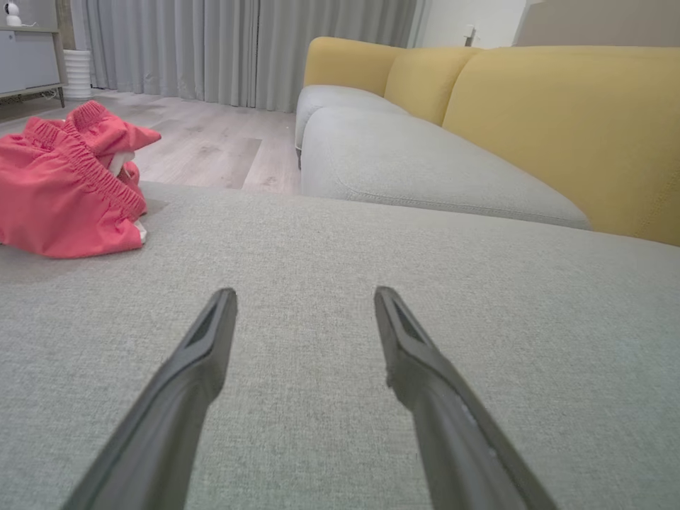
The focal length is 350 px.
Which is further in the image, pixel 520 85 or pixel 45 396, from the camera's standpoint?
pixel 520 85

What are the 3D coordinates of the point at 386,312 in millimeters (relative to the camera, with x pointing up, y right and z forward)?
(-16, 13, 95)

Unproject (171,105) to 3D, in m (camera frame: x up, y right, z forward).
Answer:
(1.321, -1.486, 2.956)

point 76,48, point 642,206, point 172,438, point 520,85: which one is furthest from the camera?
point 76,48

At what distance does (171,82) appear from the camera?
331.3cm

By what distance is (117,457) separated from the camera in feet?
0.167

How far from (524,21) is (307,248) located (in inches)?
77.35

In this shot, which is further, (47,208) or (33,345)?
(47,208)

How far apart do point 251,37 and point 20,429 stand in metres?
3.805

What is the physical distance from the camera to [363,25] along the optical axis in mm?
3305

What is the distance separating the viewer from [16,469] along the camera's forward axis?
128 mm

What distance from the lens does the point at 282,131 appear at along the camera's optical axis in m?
2.681

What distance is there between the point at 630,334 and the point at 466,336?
14.5cm

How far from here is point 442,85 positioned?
5.568 feet

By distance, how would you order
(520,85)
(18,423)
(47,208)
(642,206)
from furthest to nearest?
(520,85), (642,206), (47,208), (18,423)

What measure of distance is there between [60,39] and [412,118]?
2506mm

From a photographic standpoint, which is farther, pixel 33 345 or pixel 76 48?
pixel 76 48

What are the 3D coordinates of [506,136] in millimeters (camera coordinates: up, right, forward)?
(378, 527, 1168)

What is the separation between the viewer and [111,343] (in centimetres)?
18.8

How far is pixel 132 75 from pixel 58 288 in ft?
13.031

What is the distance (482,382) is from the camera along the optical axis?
0.216 meters

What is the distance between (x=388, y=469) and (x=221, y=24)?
3.887 meters

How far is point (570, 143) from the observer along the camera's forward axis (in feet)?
2.968
